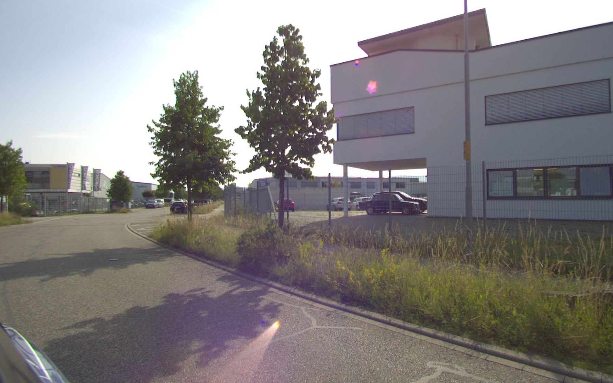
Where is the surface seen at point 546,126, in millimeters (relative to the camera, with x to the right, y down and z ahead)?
(11812, -3146, 16855)

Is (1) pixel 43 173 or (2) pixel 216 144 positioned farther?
(1) pixel 43 173

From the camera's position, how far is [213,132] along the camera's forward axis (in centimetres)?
1134

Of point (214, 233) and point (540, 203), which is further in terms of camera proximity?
point (540, 203)

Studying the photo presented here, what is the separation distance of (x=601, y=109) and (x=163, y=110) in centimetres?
1914

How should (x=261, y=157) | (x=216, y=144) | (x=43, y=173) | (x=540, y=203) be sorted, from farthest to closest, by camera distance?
(x=43, y=173) > (x=540, y=203) > (x=216, y=144) > (x=261, y=157)

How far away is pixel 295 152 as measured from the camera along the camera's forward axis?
752 centimetres

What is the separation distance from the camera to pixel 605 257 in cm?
700

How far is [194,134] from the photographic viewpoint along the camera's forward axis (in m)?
12.0

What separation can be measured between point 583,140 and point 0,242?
80.1 feet

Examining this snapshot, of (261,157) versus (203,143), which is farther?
(203,143)

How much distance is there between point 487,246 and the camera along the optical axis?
758 cm

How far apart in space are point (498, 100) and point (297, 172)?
15.4m

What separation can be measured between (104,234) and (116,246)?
4.99 meters

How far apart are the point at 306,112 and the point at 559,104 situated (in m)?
15.5

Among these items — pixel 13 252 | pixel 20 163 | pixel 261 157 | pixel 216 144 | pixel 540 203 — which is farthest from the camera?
pixel 20 163

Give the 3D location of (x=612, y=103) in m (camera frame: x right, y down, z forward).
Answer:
(13.96, -3.91, 15.56)

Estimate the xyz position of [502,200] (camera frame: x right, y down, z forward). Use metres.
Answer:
(10.16, 0.43, 17.82)

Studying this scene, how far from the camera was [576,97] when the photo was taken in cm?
1633

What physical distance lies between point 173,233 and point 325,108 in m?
6.65

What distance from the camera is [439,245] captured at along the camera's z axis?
8.86m

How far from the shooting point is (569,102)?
54.1 feet

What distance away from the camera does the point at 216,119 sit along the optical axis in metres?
12.8
